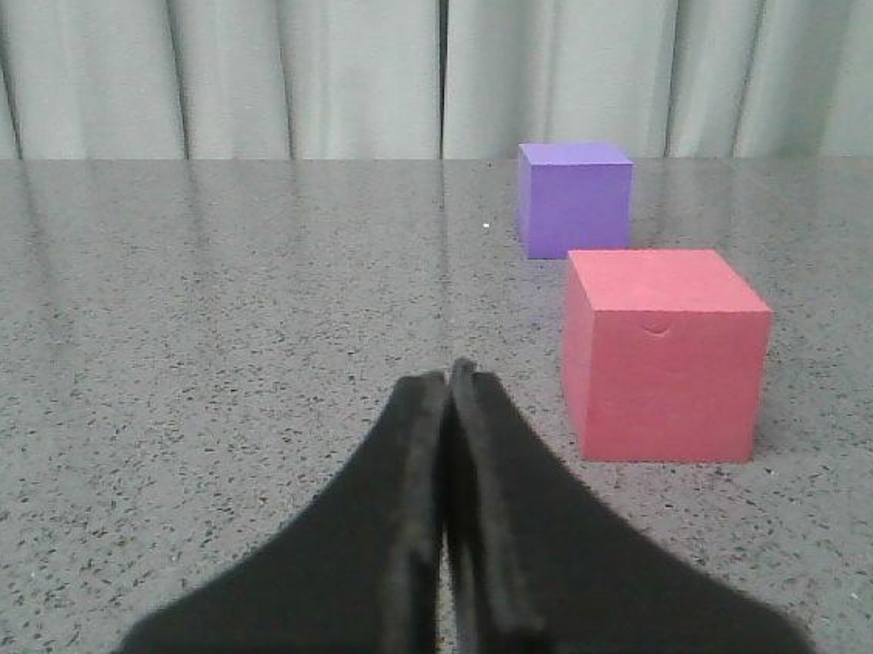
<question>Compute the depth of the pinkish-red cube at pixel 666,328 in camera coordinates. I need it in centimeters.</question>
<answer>Its depth is about 25.5 centimeters.</answer>
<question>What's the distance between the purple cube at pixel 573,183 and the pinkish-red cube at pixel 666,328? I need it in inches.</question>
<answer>Just about 8.0 inches.</answer>
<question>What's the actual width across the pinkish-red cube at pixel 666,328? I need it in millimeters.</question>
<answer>About 74 millimeters across.</answer>
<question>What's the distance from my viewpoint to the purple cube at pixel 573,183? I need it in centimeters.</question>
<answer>Depth: 44.9 centimeters.</answer>
